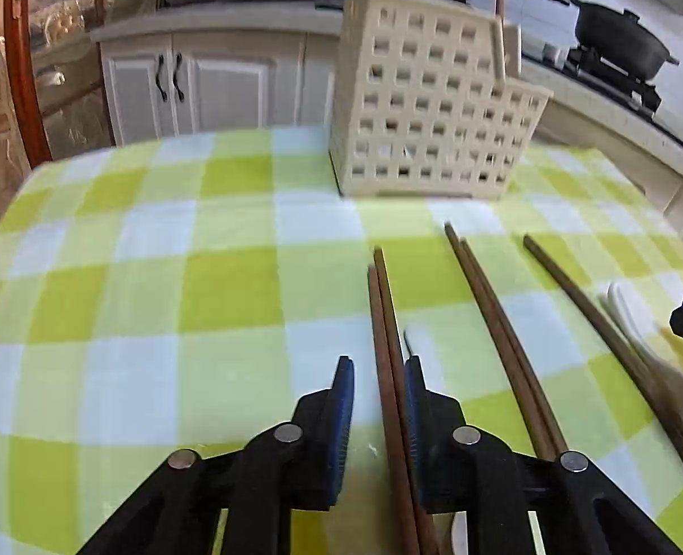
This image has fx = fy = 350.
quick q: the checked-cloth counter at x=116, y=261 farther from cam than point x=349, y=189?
no

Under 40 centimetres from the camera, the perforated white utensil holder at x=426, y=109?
yes

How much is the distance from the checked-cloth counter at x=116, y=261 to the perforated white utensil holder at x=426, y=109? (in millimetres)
219

